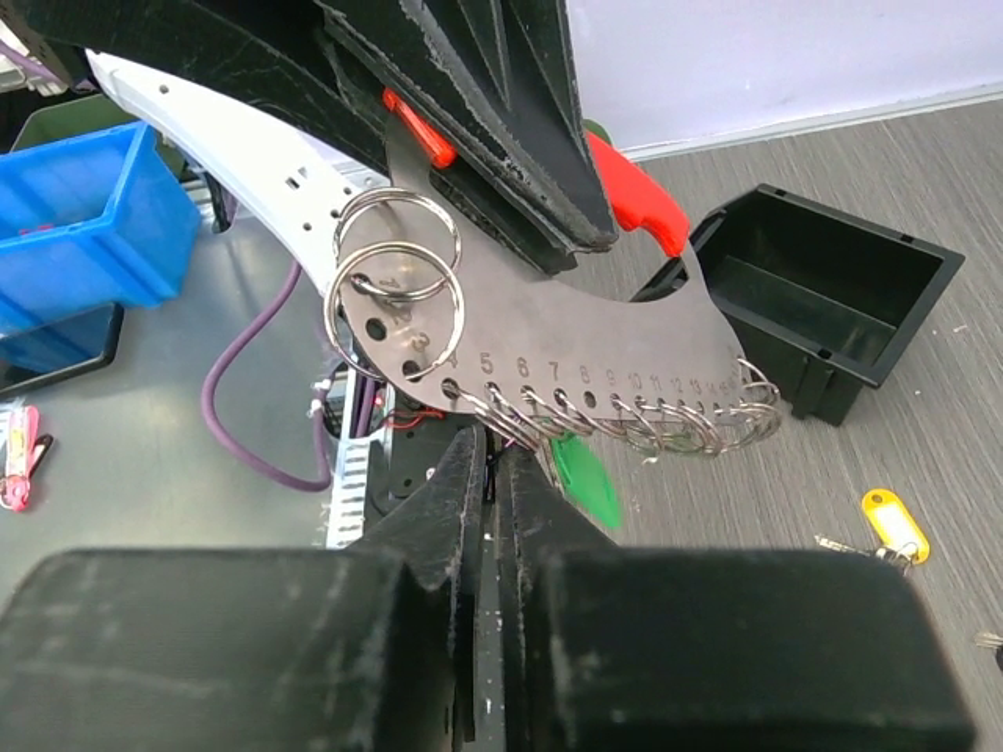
The distance from the camera to the black tray is 19 in.
The true width of the yellow tag is 1 in.
The camera sees the yellow tag at a depth of 15 in.
As the crow flies, the black tray at <826, 293> to the yellow tag at <886, 513> is 7 in.
